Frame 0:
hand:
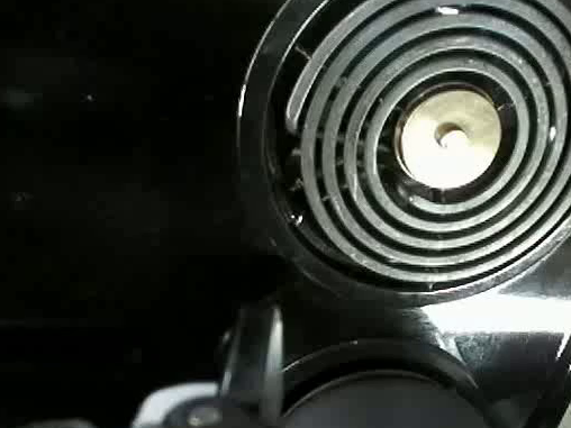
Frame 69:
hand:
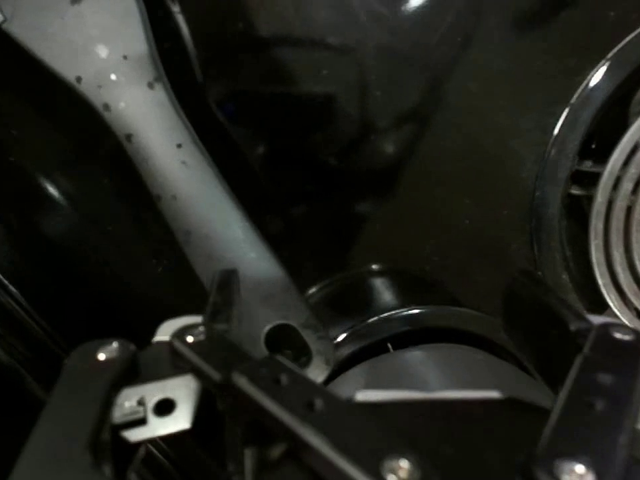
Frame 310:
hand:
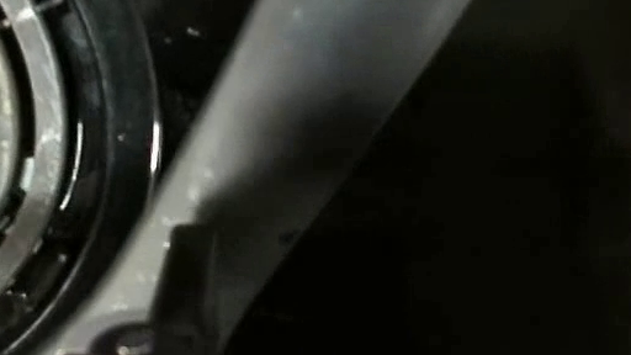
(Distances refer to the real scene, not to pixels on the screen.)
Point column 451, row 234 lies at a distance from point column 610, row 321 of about 6.0 cm.
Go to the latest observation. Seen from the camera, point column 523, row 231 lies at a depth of 26.8 cm.
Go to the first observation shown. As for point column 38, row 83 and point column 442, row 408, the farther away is point column 442, row 408.
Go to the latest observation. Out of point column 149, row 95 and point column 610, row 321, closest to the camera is point column 149, row 95.
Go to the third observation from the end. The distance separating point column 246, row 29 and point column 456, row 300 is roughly 22.3 cm.
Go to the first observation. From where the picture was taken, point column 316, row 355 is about 53.1 cm away.
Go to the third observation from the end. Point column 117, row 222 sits 46.6 cm from the camera.
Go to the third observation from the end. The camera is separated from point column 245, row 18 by 42.8 cm.
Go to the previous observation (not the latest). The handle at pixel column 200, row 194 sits 18.0 cm from the camera.
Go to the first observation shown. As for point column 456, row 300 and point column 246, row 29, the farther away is point column 456, row 300.
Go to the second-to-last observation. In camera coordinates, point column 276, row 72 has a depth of 26.5 cm.
